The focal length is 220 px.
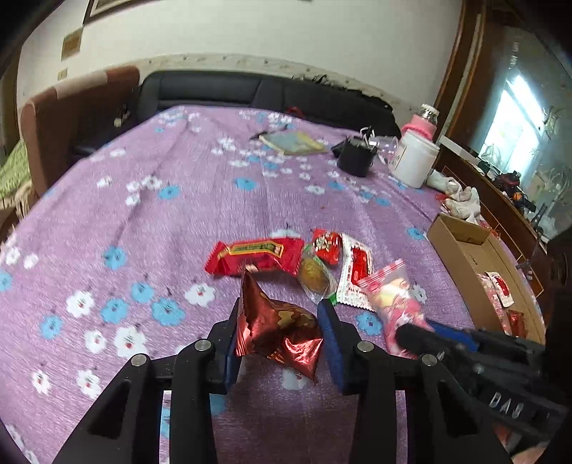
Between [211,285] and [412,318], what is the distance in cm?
14.4

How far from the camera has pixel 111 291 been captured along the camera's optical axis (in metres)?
0.120

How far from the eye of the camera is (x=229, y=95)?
3.526ft

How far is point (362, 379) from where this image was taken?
6.3 centimetres

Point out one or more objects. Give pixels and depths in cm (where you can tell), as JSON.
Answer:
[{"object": "dark sofa", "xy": [215, 89], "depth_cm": 104.5}, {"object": "long red packet", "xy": [256, 255], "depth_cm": 14.8}, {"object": "booklet", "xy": [295, 143], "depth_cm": 37.4}, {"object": "white-and-red packet", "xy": [354, 275], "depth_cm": 17.7}, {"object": "clear-wrapped cake", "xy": [315, 275]}, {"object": "white tub", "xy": [413, 161], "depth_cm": 35.6}]

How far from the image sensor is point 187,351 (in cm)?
7.2

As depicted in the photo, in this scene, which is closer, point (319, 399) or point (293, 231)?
point (319, 399)

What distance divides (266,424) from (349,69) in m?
1.790

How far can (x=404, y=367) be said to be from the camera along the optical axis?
65 millimetres

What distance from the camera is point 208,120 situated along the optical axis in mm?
408

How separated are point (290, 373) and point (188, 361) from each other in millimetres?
73

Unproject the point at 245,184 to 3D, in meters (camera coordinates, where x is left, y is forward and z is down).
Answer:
(0.043, 0.246, -0.071)

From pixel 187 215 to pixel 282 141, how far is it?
0.257m

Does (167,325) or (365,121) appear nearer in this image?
(167,325)

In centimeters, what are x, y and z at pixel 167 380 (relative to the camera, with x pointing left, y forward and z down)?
(4.2, 6.2, 5.0)

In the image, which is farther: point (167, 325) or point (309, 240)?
point (309, 240)

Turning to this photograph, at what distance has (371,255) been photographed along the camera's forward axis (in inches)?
8.08

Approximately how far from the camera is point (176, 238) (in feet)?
0.552
